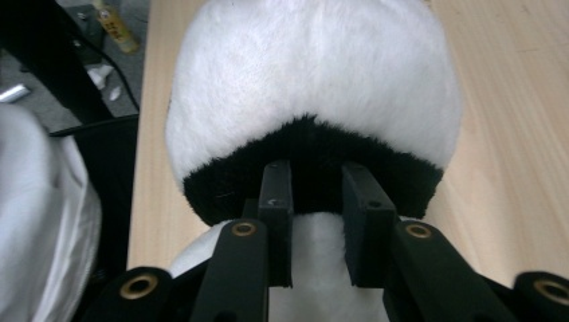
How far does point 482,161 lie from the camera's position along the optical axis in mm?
209

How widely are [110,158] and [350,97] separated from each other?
330 mm

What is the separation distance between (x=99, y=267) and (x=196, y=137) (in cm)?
26.9

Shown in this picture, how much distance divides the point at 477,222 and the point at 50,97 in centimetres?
133.3

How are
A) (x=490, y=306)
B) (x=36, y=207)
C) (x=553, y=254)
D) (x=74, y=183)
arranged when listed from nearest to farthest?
(x=490, y=306) < (x=553, y=254) < (x=36, y=207) < (x=74, y=183)

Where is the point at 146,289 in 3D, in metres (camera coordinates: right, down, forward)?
(-0.027, 0.025, 0.057)

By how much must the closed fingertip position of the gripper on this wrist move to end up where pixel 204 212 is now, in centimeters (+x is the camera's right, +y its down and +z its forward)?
(-4.0, 1.1, 0.1)

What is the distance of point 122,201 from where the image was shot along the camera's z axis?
312 millimetres

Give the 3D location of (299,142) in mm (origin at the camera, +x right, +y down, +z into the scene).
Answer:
(5, -6, 90)

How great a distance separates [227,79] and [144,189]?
148mm

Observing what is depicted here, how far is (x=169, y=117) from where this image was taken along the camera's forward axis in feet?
0.347

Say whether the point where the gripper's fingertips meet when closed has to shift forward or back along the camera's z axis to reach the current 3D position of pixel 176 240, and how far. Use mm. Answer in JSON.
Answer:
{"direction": "forward", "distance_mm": 88}

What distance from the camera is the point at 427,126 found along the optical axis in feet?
0.304

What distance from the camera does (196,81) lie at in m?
0.093

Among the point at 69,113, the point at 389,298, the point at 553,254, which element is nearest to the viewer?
the point at 389,298

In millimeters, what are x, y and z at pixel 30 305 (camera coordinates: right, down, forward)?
(-198, 112, 227)

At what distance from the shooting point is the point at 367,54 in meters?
0.083

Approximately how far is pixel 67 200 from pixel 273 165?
0.268 metres

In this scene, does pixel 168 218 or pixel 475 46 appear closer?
pixel 168 218

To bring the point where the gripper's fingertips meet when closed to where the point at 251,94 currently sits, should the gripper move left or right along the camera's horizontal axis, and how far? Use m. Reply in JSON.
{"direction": "left", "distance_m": 0.020}

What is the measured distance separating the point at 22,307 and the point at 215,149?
0.248 m

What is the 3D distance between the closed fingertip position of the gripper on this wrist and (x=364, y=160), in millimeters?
27

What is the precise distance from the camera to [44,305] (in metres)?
0.233

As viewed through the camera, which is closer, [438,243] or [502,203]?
[438,243]

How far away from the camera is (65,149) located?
1.015ft

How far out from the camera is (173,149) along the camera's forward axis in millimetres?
104

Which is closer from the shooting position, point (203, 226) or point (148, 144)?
point (203, 226)
